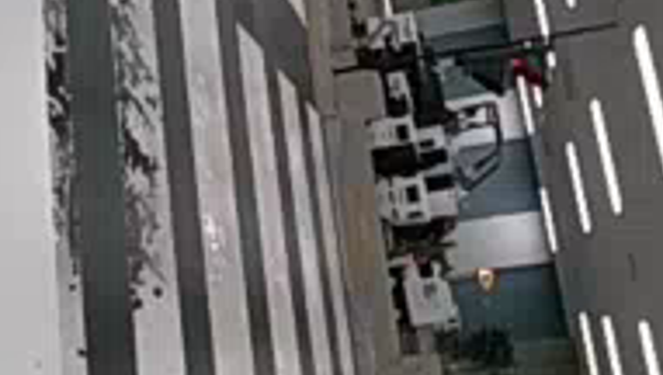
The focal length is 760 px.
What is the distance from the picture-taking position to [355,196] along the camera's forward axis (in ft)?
24.15

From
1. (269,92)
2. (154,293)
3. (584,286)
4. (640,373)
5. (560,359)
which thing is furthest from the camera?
(560,359)

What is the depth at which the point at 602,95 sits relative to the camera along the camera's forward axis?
822.5 cm

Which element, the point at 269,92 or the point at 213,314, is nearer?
the point at 213,314

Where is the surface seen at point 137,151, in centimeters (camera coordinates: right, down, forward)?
(-68.9, -12.9, 260.2)

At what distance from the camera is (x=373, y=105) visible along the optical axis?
7.02 metres

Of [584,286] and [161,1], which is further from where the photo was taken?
[584,286]

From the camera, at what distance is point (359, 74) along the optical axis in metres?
6.88

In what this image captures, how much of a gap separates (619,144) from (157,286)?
6.26 metres

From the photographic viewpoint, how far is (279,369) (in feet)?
13.16

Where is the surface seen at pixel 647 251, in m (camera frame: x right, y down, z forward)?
(2.939, 0.595, 7.568)

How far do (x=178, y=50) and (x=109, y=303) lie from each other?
1368mm

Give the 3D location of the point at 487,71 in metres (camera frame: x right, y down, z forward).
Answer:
(1.307, -1.001, 6.620)

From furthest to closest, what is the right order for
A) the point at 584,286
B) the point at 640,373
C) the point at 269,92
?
the point at 584,286, the point at 640,373, the point at 269,92

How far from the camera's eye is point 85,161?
2.21m

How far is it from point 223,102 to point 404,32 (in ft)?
19.97

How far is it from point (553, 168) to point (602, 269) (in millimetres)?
2791

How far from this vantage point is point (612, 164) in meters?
8.32

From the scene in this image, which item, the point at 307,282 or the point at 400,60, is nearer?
the point at 307,282

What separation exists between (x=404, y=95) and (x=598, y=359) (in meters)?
5.03

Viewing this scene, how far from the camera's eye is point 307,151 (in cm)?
580.4

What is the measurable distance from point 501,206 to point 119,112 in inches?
467.49

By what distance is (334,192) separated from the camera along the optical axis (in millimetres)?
6747
